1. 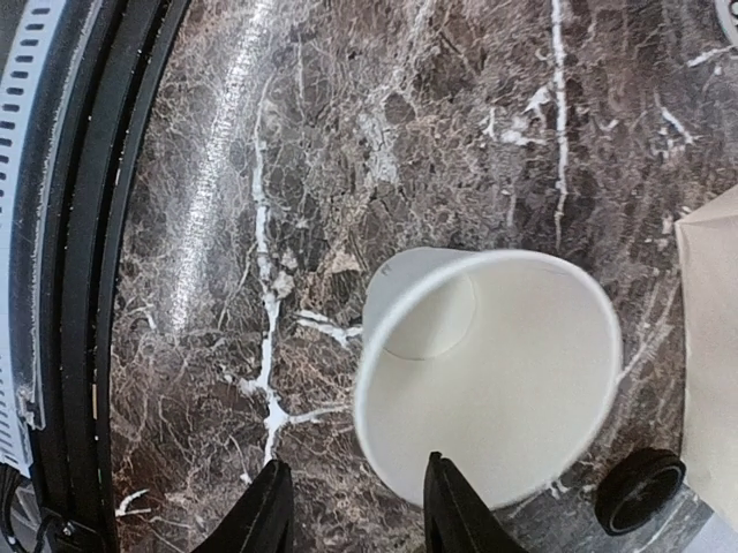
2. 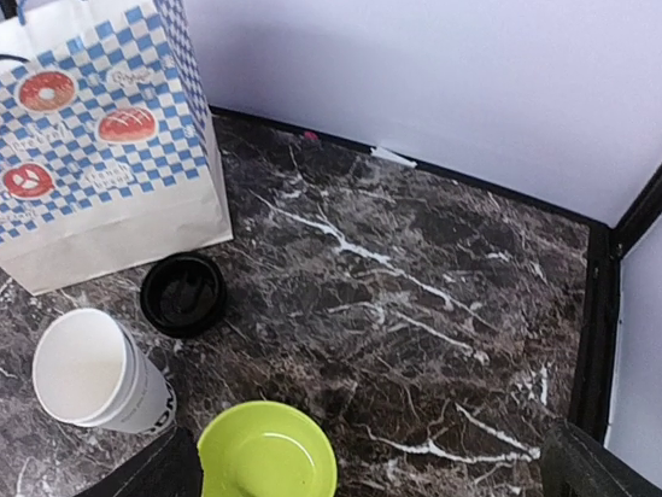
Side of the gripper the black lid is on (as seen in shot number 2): left
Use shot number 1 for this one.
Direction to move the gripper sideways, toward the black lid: right.
